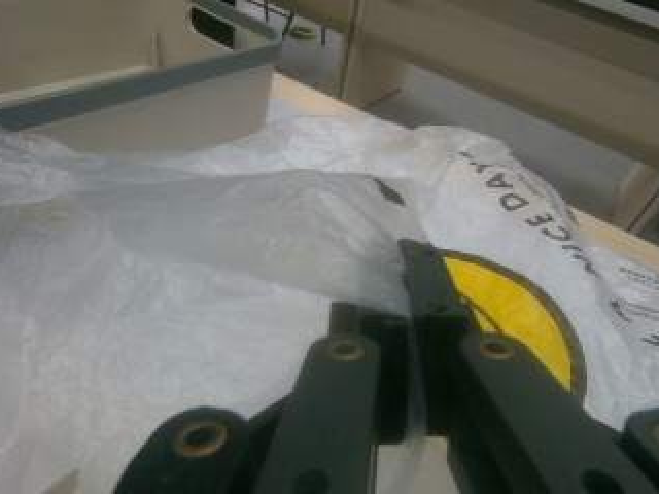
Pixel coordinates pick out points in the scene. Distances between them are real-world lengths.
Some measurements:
Measured point to point, the spot at (97, 19) and the spot at (60, 447) are 39.4 cm apart.
As the crow flies, the spot at (590, 231) to the spot at (289, 64) is 184.0 cm.
Comparing the spot at (289, 64) with the spot at (590, 231), the nearer to the camera is the spot at (590, 231).
The actual distance between the spot at (128, 338) and the spot at (627, 114) is close to 154.1 cm.
The estimated depth of the spot at (60, 447) from the camera is 20.1 cm.
Between the spot at (128, 338) and the spot at (390, 91), the greater distance from the camera belongs to the spot at (390, 91).
